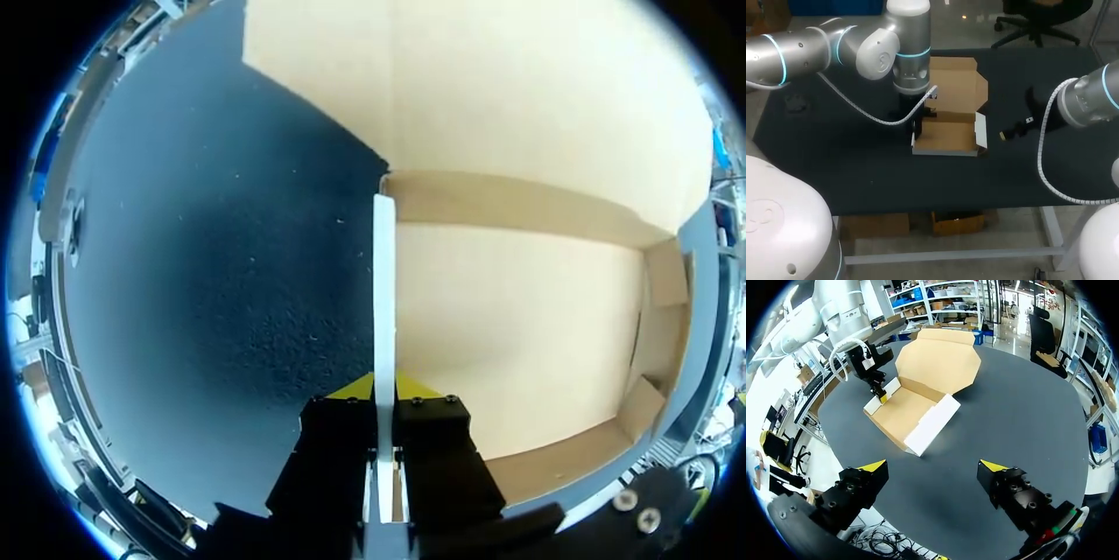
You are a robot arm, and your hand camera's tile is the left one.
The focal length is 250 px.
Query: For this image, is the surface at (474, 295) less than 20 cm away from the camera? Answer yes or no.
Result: yes
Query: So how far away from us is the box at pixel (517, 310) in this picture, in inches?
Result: around 4 in
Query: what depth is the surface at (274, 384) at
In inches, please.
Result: around 4 in
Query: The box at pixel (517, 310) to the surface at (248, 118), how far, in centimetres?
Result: around 17 cm
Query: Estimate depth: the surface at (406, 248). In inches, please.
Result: around 4 in
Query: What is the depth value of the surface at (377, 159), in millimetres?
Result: around 100 mm
